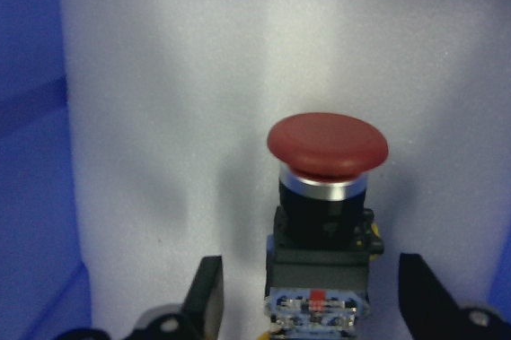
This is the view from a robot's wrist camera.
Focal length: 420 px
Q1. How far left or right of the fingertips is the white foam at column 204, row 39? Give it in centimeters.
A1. 3.9cm left.

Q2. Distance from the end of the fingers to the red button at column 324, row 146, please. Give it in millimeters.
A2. I'd put it at 60mm.

